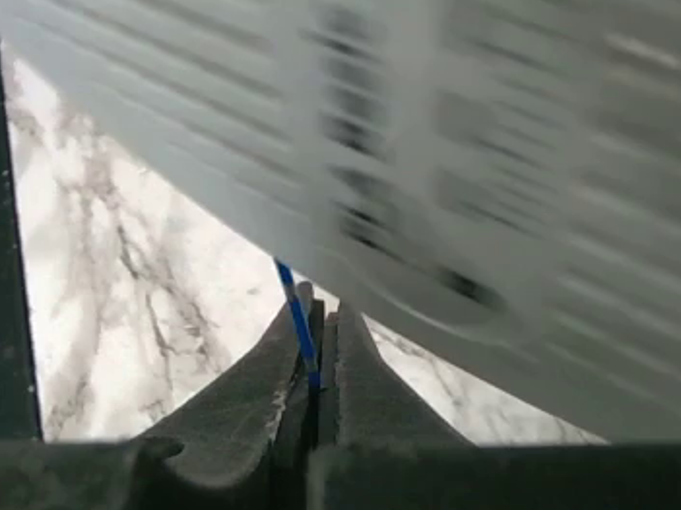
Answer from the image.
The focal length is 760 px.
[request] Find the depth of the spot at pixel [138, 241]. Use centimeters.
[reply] 37.4 centimeters
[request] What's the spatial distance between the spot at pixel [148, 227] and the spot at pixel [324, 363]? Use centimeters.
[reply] 28.2 centimeters
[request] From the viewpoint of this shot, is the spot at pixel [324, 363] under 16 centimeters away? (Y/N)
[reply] Y
